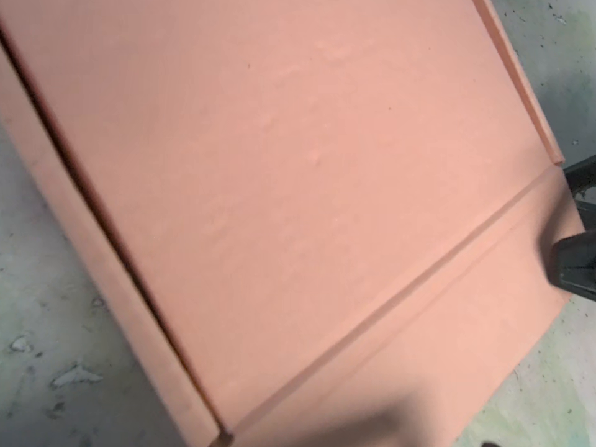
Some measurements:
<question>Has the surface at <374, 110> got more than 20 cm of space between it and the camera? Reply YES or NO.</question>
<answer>NO.</answer>
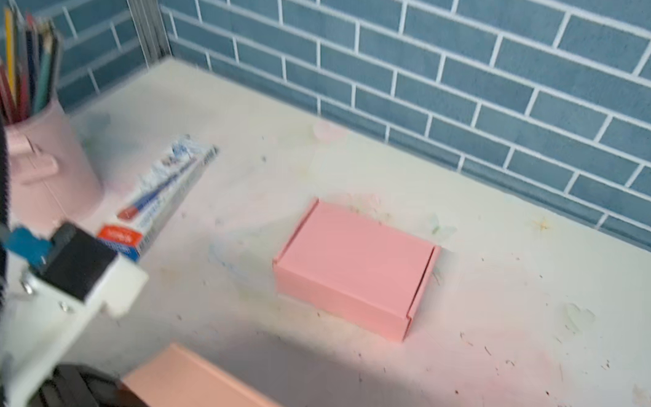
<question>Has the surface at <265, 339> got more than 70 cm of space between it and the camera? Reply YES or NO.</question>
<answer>NO.</answer>
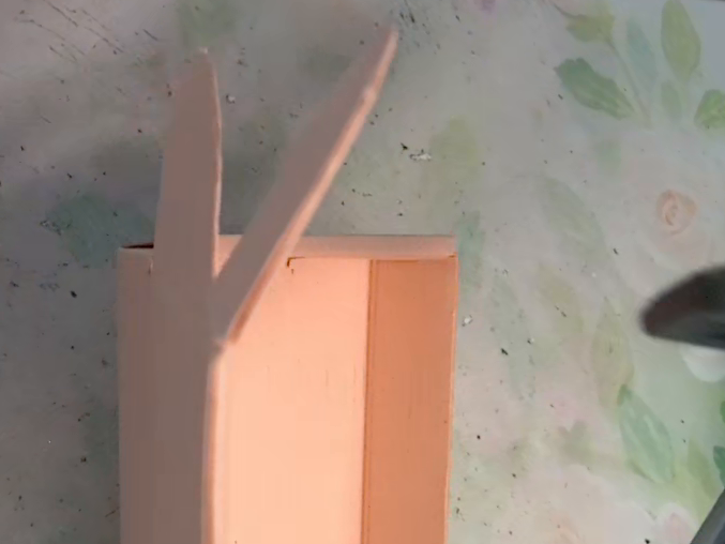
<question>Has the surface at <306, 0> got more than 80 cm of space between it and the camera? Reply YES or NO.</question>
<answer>NO.</answer>
